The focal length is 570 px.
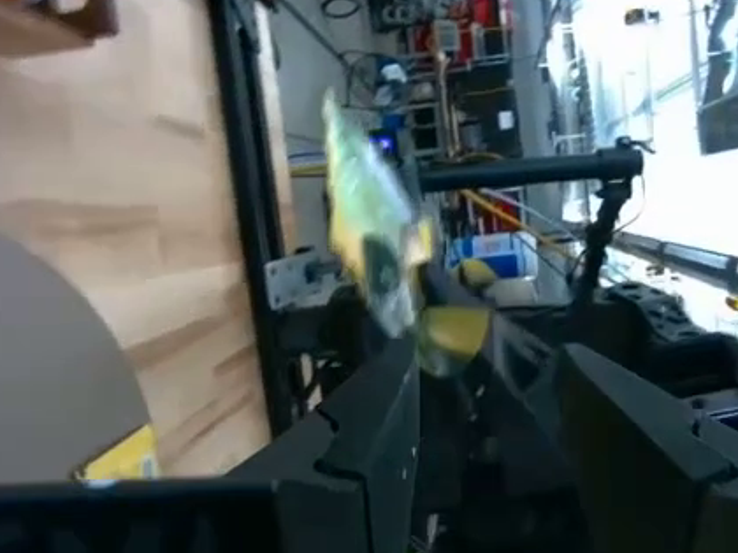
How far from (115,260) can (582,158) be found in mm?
804

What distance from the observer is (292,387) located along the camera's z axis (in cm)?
65.6

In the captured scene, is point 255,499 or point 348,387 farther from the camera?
point 348,387

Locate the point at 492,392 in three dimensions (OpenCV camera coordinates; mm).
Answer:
(39, 37, 177)

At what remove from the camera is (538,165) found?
98.3cm

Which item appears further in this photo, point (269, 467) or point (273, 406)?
point (273, 406)

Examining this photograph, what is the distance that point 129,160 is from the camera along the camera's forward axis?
1.460 ft

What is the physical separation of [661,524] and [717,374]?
15.8cm

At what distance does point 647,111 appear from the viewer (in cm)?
437.1

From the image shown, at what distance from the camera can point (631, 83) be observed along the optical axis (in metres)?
4.40

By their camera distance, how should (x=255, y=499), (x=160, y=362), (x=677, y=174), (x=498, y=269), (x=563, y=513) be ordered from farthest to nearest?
(x=677, y=174), (x=498, y=269), (x=160, y=362), (x=563, y=513), (x=255, y=499)

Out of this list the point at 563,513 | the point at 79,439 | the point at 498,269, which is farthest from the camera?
the point at 498,269

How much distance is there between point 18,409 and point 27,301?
5.9 cm

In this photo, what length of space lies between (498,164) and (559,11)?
14.184 feet

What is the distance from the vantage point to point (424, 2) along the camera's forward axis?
5013mm

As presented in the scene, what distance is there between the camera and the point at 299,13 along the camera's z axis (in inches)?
144.52

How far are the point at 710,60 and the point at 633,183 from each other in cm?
353.1

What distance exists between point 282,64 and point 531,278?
8.402ft

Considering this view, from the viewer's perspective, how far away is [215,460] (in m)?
0.52

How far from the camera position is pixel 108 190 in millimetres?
419

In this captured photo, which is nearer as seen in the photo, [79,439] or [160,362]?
[79,439]

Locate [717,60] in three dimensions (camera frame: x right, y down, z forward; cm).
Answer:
(239.8, -149.3, 359.4)

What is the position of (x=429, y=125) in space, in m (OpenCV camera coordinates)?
(0.553, -1.354, 5.051)
